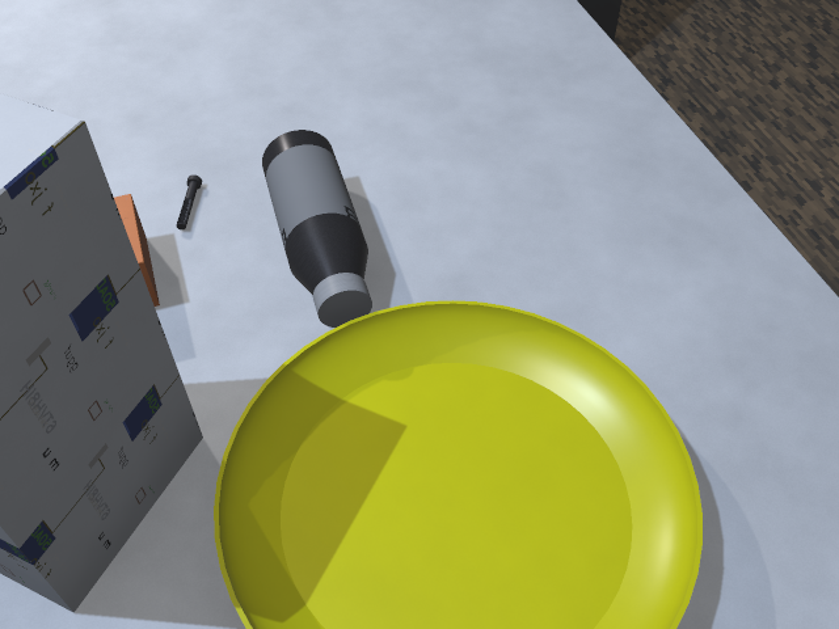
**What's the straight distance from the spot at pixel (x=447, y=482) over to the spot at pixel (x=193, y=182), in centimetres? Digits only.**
26.6

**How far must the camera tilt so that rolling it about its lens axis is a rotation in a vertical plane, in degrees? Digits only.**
50

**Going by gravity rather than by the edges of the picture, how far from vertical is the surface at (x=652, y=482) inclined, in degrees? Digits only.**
60

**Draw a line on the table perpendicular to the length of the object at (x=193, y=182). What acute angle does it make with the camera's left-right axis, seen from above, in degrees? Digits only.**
2

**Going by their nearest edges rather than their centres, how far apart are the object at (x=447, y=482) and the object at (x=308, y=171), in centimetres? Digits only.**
0.8

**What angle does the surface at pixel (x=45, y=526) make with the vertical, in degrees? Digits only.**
0

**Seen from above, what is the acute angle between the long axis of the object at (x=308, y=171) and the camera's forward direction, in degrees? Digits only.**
16

